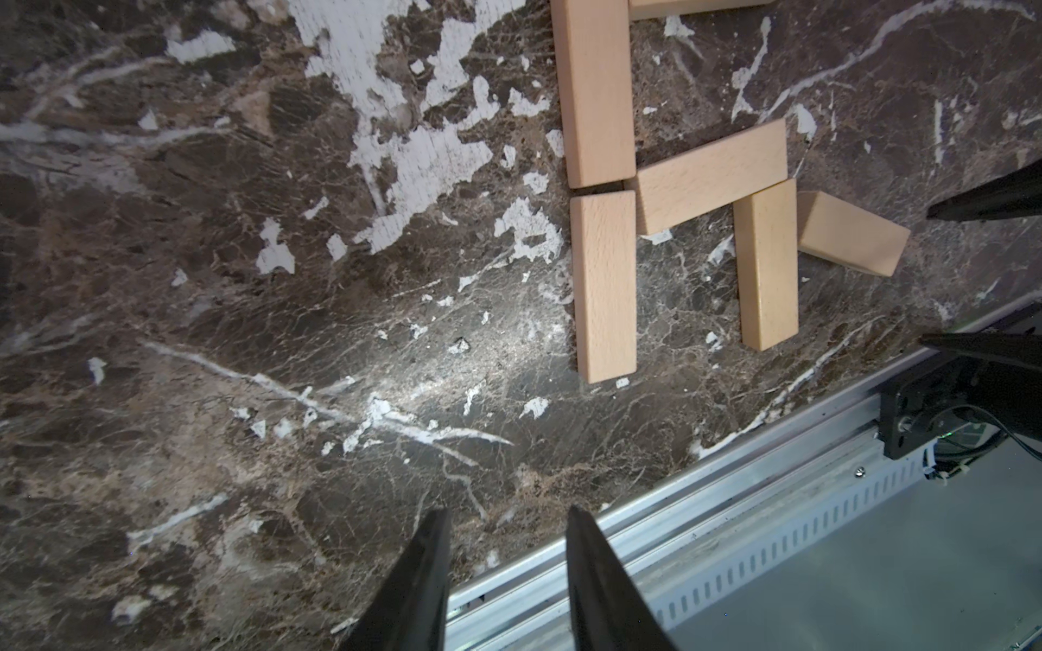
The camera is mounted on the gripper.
Operator: Estimate the bottom block at (602, 213)'s real width, not how big it looks in the image.
Robot: About 1.2 inches.
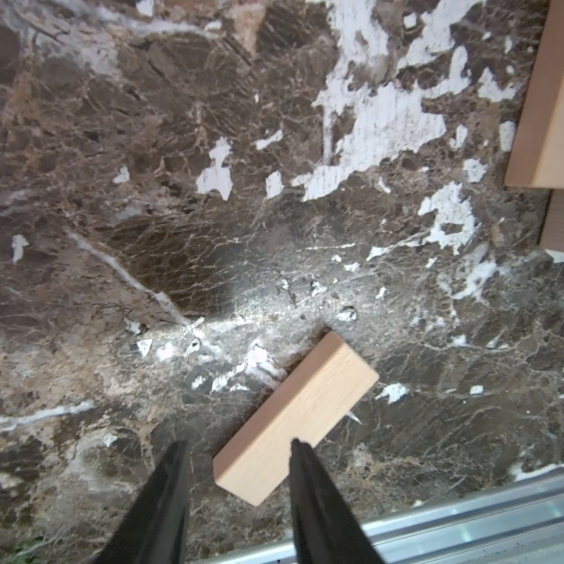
Operator: Estimate the block at (333, 377)'s real width, not how big it looks in the image.
Robot: About 1.3 inches.
